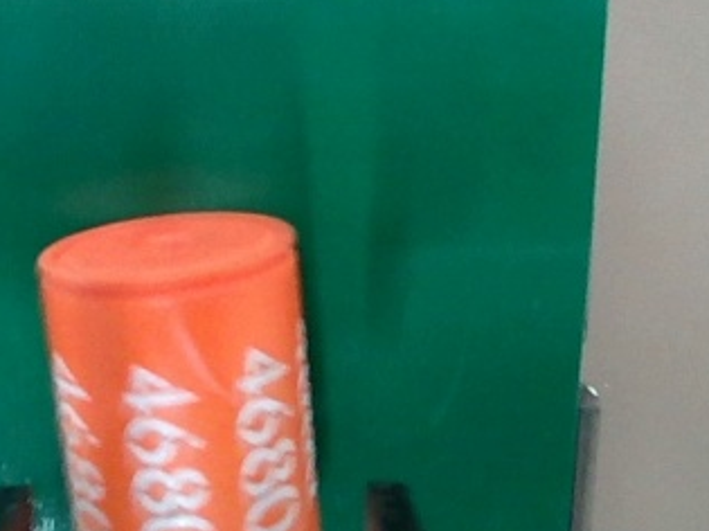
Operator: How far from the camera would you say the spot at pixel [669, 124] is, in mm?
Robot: 268 mm, roughly.
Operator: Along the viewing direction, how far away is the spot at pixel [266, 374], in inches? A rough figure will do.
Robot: It's about 6 in away.
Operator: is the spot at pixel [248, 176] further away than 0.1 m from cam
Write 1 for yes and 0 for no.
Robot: 1
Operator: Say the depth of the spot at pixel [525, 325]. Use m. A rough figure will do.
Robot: Approximately 0.19 m.
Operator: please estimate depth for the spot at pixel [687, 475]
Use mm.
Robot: I'd estimate 305 mm.
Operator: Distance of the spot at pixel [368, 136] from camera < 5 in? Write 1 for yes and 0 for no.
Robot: 0
